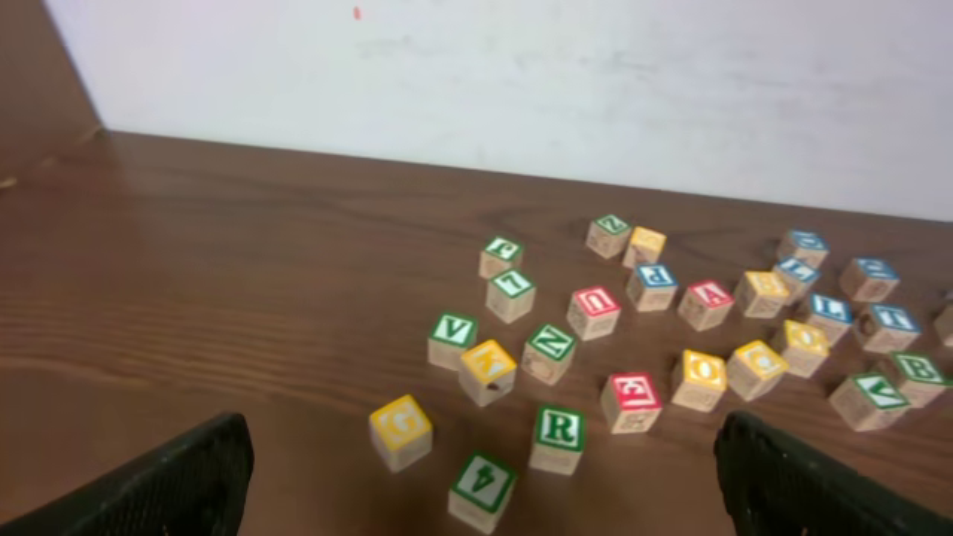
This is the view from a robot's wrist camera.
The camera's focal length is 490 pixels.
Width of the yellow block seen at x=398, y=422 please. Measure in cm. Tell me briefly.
The real-world width of the yellow block seen at x=398, y=422 is close to 3.0 cm.
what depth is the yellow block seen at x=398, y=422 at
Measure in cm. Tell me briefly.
The range from the camera to the yellow block seen at x=398, y=422 is 30.6 cm.
